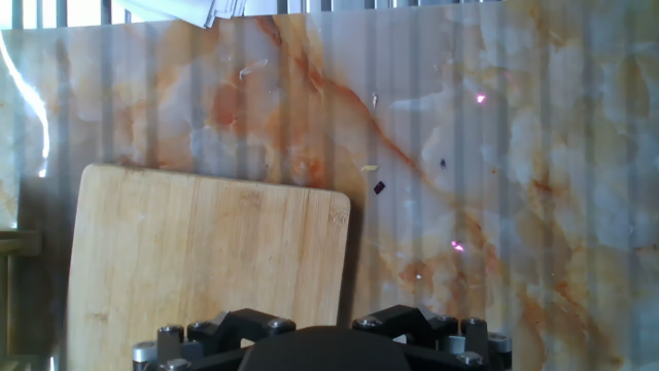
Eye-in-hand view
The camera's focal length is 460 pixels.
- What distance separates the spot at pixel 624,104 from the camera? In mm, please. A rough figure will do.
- around 432 mm
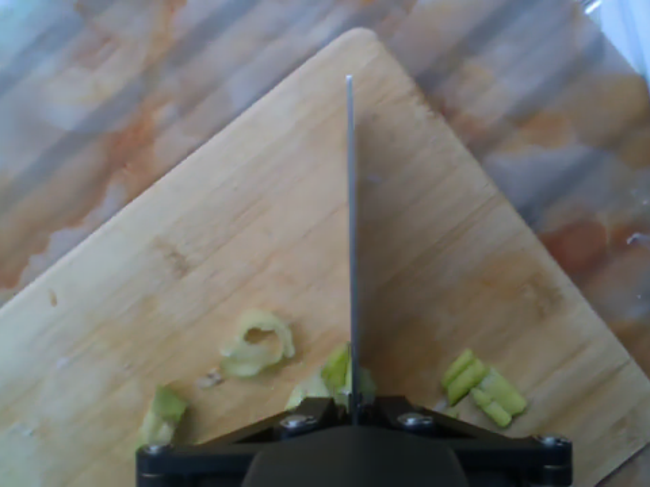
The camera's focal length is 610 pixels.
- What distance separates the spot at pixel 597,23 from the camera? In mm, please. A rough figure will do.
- around 277 mm
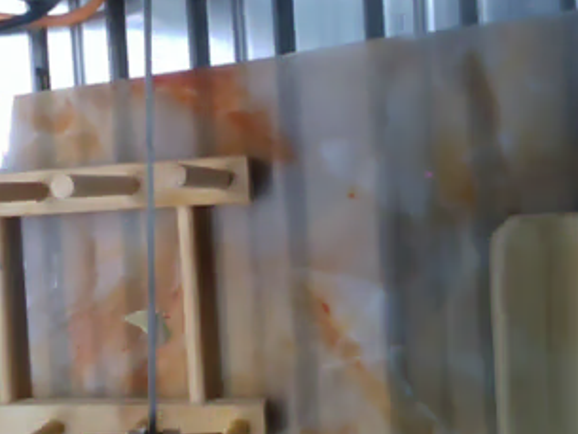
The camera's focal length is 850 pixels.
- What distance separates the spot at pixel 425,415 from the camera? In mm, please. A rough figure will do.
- around 388 mm
